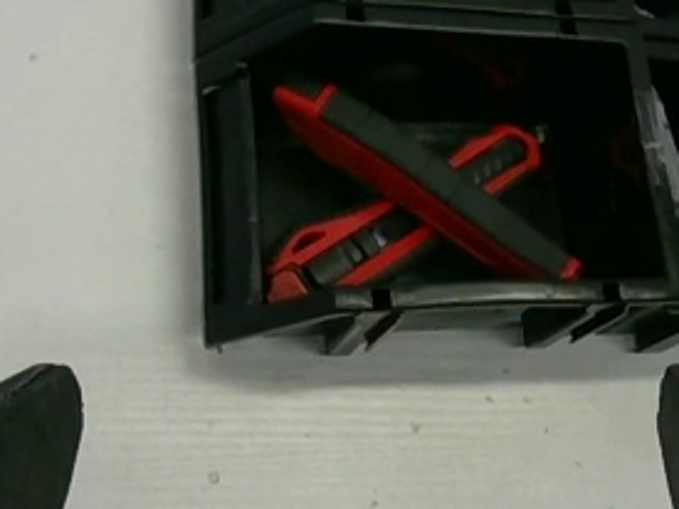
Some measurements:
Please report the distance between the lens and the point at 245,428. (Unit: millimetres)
around 380 mm
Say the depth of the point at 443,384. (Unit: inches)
around 16.0 in
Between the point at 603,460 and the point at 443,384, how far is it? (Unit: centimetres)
around 8.1 cm
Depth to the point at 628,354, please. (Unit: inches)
around 17.2 in
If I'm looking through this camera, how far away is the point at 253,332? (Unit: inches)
around 13.7 in
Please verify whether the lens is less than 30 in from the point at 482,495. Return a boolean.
true
